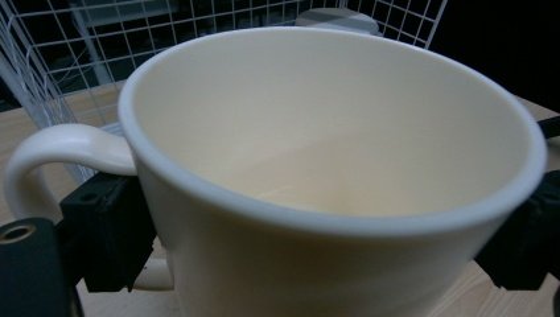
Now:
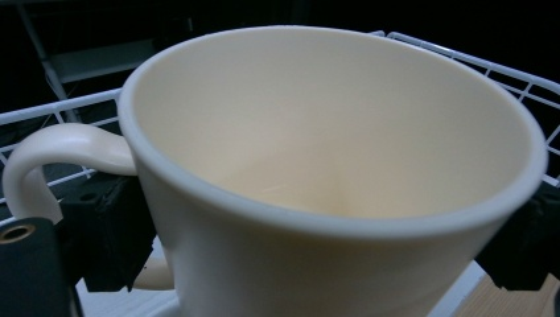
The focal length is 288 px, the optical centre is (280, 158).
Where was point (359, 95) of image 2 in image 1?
out of view
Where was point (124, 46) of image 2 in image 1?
out of view
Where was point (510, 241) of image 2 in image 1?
on the gripper
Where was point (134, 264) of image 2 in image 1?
on the gripper
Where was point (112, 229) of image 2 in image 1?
on the gripper
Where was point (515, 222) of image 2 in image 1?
on the gripper
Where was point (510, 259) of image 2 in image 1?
on the gripper
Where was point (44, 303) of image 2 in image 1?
on the gripper
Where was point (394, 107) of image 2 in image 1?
out of view
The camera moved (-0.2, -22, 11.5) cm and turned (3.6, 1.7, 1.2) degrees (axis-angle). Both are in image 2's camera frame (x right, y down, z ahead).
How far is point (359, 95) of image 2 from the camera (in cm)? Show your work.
Same point in image 1: out of view, so can't triangulate
Depth ≈ 12.5 cm
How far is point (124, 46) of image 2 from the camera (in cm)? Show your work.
Same point in image 1: out of view, so can't triangulate
Depth ≈ 156.4 cm
